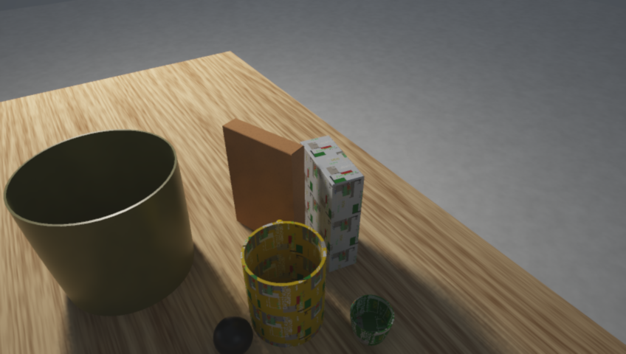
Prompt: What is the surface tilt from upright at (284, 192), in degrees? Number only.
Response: 0

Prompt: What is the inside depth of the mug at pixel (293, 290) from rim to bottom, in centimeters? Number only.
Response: 10.1

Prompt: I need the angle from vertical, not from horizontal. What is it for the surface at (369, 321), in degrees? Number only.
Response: 90

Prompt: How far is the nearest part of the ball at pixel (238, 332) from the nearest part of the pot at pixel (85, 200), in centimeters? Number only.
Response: 9.2

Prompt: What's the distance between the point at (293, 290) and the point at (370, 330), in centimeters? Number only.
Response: 12.8

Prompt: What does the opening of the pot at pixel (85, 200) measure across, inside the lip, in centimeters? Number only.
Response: 17.1

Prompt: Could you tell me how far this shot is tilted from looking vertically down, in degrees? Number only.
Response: 52

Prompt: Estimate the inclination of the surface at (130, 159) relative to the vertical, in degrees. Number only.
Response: 2

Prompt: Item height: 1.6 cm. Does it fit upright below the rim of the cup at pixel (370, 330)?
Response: yes

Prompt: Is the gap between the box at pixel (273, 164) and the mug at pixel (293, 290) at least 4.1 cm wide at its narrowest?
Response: no

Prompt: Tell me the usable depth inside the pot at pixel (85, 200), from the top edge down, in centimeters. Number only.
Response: 15.3

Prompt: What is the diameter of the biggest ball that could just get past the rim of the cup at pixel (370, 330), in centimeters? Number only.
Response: 4.6

